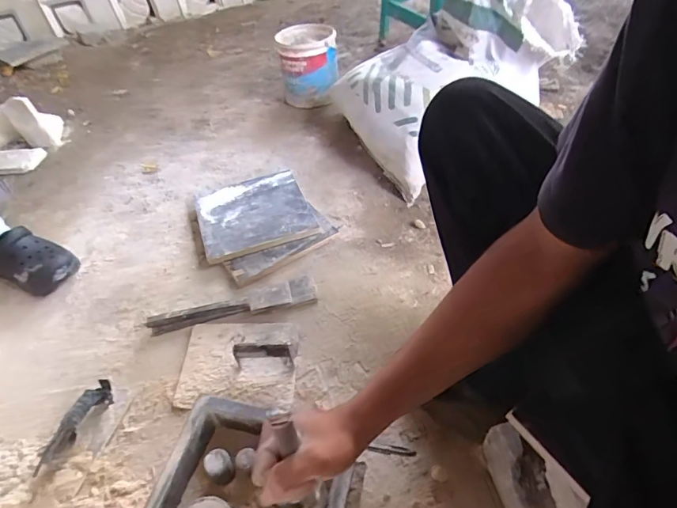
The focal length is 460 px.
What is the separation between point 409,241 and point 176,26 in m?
1.716

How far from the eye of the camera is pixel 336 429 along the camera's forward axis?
0.412 metres

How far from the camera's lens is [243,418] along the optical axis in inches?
25.03

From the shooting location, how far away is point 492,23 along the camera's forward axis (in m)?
1.041

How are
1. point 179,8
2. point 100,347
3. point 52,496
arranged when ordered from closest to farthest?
point 52,496 → point 100,347 → point 179,8

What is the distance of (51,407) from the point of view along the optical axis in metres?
0.796

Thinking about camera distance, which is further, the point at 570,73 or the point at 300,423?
the point at 570,73

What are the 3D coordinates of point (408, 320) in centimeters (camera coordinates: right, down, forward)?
(13.0, 12.4, 85.7)

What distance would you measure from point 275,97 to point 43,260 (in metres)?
0.879

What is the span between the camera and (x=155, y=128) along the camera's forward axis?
1.404 meters

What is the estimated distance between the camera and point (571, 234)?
0.364 m

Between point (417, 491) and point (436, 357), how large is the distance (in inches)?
12.88

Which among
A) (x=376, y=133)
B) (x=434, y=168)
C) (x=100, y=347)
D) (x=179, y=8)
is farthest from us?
(x=179, y=8)

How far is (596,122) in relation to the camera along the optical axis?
324mm

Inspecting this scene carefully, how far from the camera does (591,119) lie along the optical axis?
32.4cm

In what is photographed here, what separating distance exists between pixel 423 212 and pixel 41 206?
95.7cm

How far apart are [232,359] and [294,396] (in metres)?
0.138

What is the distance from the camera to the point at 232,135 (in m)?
1.343

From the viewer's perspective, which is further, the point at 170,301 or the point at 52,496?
the point at 170,301

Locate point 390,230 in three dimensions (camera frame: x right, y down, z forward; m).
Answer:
(0.115, -0.052, 1.024)

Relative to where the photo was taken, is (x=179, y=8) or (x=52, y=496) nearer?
(x=52, y=496)

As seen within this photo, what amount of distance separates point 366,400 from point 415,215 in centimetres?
66.8

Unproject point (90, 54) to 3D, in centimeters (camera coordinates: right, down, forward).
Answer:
(-99.4, -79.7, 184.7)
